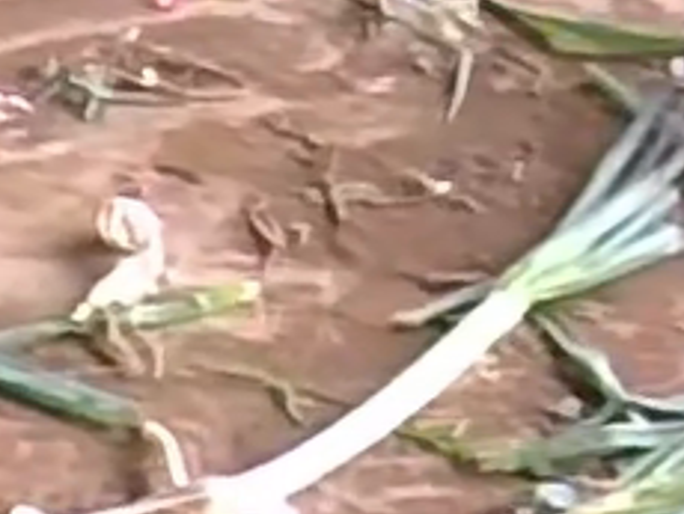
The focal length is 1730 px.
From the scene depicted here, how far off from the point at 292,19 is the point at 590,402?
2.474 ft

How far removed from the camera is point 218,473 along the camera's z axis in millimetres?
1281

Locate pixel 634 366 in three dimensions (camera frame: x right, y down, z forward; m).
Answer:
(0.245, 0.092, 1.437)

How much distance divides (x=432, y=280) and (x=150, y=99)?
0.412 meters

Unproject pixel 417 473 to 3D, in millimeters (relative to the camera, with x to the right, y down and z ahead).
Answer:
(58, 167, 1330)

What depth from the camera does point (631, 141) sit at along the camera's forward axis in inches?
68.10

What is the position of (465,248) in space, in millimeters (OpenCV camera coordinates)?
(115, -8, 1610)

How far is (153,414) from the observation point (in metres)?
1.356

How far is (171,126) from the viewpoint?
69.54 inches

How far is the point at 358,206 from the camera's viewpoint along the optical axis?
164.8 centimetres

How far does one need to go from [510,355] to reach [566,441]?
0.132 metres

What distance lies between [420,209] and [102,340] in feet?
1.175

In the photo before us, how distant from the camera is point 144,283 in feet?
4.977

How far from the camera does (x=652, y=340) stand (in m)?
1.464

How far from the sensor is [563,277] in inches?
58.69

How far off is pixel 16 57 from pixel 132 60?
12.0 centimetres

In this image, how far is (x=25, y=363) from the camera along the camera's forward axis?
55.79 inches

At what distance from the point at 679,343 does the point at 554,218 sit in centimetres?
22.9
